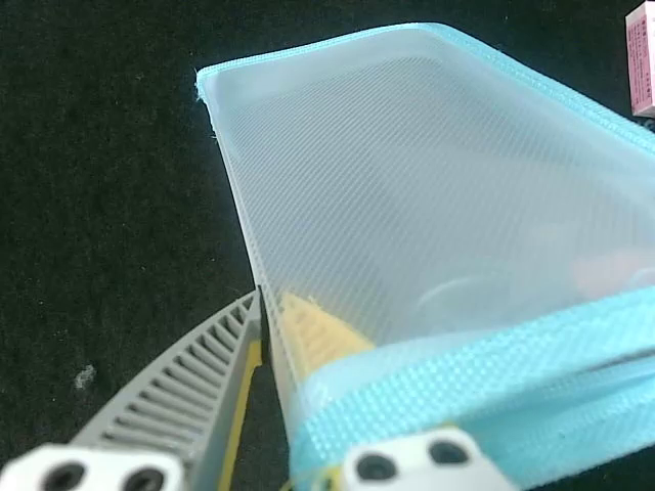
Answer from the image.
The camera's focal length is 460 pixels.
**Question:** So how far away from us is the spot at (x=344, y=17) in this picture (cm)? Format: JSON
**Answer:** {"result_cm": 22.9}

**Question:** Please report the distance between the lens and the spot at (x=503, y=142). (Unit: cm) Format: JSON
**Answer:** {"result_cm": 21.7}

**Question:** How far is the spot at (x=533, y=458) from me, looking through this camera (cm)? Format: JSON
**Answer:** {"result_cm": 10.0}

